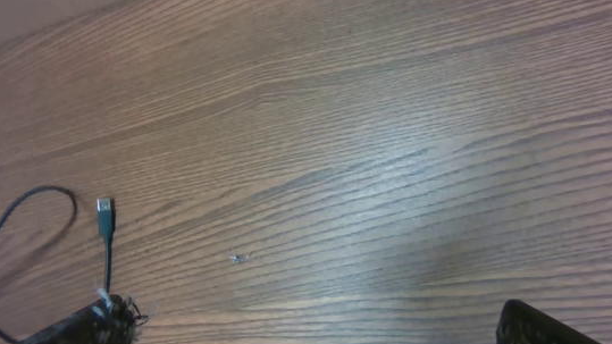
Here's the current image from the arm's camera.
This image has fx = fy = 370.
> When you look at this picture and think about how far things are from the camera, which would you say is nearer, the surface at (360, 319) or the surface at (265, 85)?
surface at (360, 319)
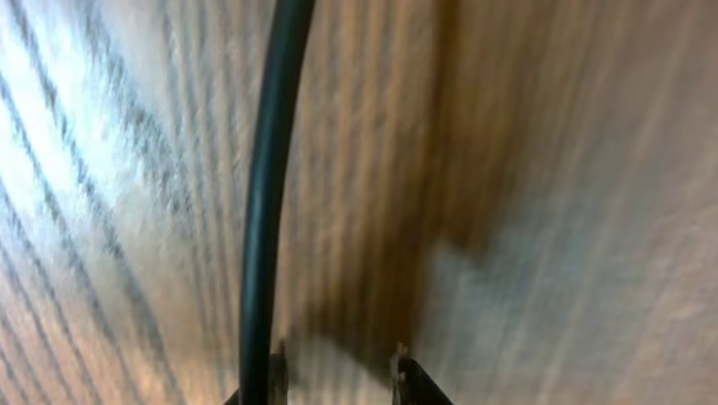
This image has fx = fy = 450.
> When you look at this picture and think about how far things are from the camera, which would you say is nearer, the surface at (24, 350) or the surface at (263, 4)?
surface at (263, 4)
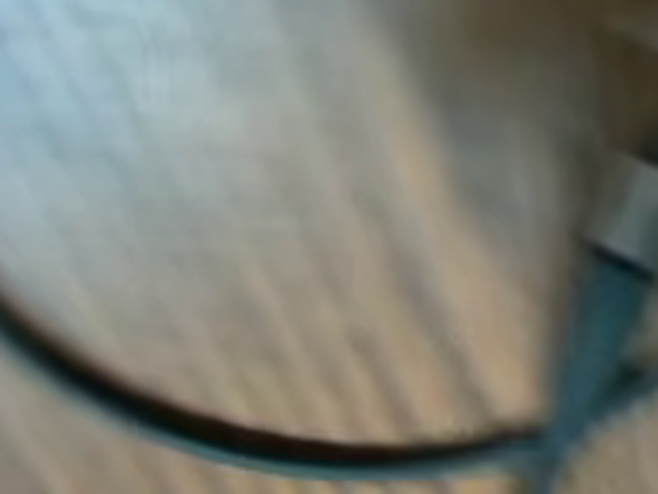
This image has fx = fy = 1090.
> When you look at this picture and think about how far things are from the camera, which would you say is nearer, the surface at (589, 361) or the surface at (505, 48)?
surface at (505, 48)
